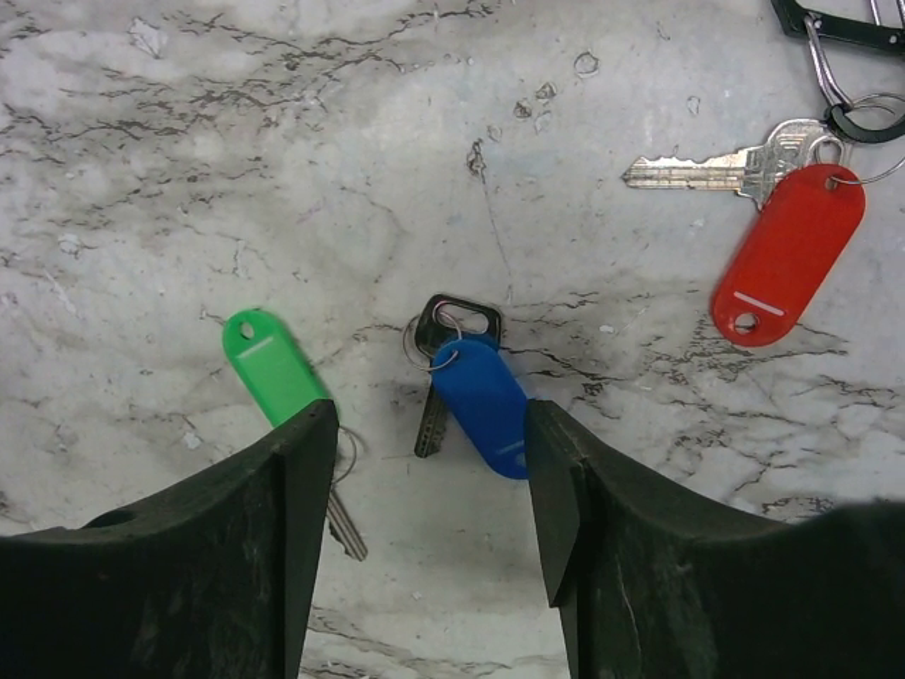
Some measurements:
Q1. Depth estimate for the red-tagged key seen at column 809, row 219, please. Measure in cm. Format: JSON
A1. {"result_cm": 13.7}

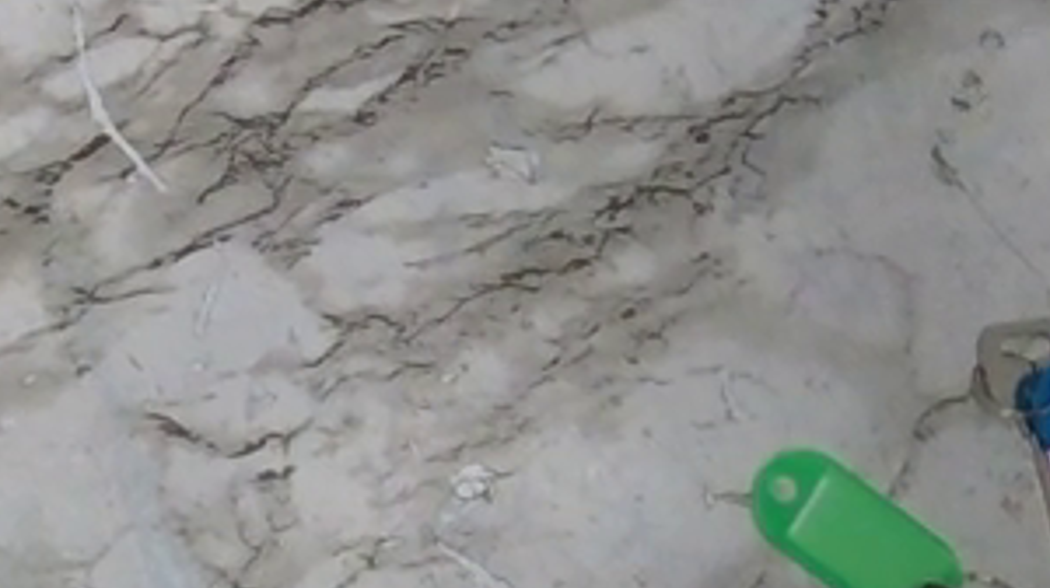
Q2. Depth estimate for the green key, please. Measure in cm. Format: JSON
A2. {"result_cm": 27.5}

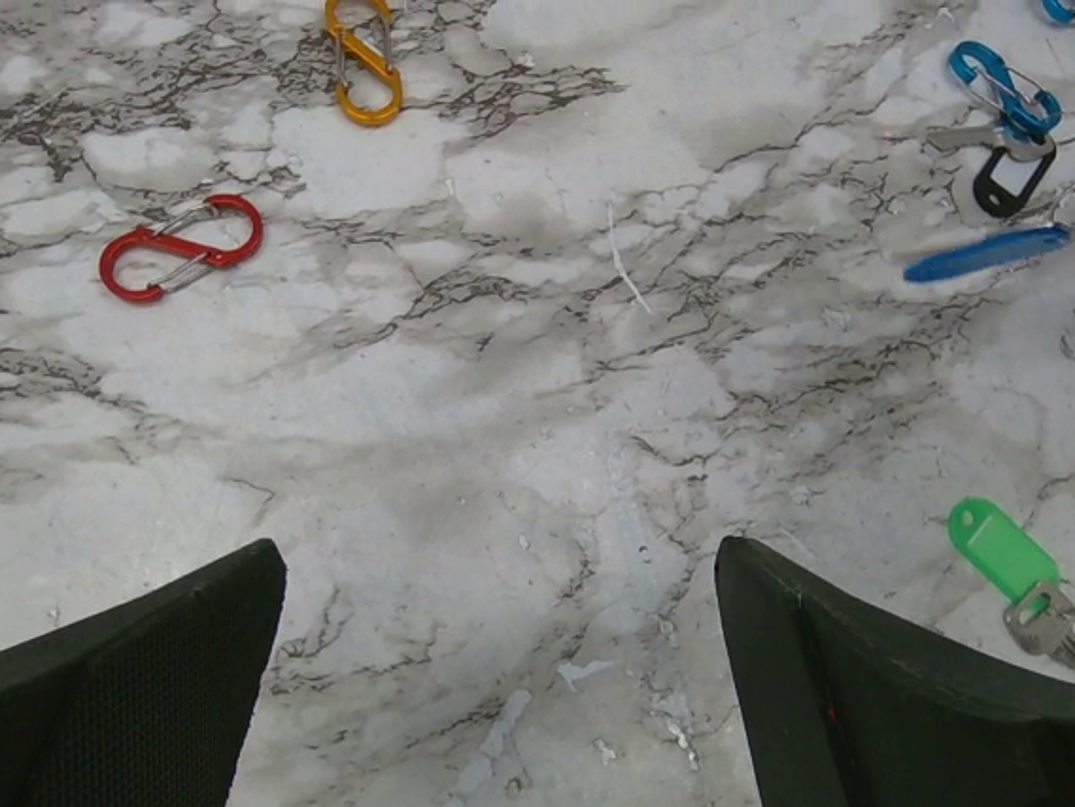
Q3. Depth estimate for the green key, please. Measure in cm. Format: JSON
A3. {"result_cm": 26.5}

